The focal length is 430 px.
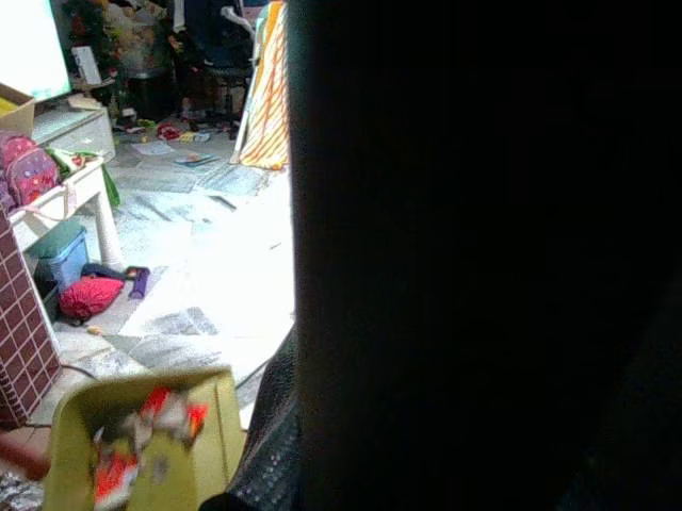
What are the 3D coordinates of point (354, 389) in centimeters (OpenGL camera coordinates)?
(0.3, -2.2, -6.8)

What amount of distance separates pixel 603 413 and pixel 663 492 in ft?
0.05

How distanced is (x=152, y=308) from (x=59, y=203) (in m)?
0.40

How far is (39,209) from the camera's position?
1.07 meters

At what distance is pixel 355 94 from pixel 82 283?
4.928ft

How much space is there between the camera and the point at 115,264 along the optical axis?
1483 millimetres

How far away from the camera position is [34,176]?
1.07 meters

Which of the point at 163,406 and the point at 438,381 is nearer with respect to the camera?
the point at 438,381

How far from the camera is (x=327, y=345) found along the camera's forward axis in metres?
0.07

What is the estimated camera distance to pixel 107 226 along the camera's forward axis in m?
1.42

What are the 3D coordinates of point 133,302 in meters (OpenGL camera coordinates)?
(-0.648, -0.179, -1.381)

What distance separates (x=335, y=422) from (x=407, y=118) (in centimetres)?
4.8

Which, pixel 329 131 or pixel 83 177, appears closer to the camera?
pixel 329 131

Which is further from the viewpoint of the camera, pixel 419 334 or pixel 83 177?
pixel 83 177

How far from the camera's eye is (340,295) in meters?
0.06

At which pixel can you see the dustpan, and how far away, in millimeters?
(139, 447), 526 millimeters

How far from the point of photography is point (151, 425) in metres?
0.54

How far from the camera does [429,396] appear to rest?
6.5 cm
